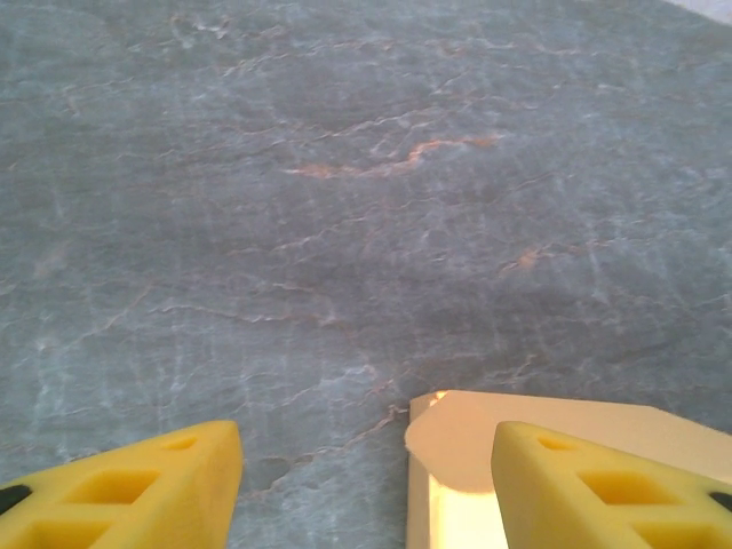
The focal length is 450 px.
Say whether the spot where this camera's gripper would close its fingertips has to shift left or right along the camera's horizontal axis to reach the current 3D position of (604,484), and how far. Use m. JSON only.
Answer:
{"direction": "right", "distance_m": 0.038}

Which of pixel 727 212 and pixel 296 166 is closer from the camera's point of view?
pixel 296 166

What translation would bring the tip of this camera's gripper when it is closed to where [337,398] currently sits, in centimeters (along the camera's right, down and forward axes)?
(-1.4, 3.8, 17.1)

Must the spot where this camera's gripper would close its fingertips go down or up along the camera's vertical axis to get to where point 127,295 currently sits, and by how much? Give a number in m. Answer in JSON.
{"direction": "up", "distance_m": 0.024}

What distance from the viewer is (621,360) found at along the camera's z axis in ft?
1.080

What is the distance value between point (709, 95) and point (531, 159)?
0.258 meters

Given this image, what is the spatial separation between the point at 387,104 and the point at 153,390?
251 mm

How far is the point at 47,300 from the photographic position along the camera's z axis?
23.6 centimetres

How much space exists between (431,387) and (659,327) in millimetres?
203

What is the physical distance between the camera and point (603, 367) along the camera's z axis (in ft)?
1.059

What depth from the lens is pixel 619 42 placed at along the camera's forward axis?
0.444m

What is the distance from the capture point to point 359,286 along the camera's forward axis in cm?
28.9

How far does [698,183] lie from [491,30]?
23.8 cm

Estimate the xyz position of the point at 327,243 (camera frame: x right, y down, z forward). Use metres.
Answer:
(-0.021, -0.021, 0.292)

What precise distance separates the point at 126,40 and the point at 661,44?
0.505 meters

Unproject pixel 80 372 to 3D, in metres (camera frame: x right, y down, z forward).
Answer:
(-0.145, 0.050, 0.231)

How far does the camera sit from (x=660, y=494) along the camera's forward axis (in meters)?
0.064

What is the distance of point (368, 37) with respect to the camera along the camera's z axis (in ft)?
1.161

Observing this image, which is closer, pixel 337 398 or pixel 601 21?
pixel 337 398

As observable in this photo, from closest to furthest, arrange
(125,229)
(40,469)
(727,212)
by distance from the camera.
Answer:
(40,469) < (125,229) < (727,212)

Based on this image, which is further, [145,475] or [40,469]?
[40,469]

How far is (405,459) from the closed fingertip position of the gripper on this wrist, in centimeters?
18.7

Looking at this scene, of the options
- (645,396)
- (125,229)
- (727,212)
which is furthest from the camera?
(727,212)

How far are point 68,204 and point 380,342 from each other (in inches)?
7.83

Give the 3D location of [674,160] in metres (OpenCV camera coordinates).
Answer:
(0.291, -0.107, 0.413)

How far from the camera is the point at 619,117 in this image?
410 millimetres

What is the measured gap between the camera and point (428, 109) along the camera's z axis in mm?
349
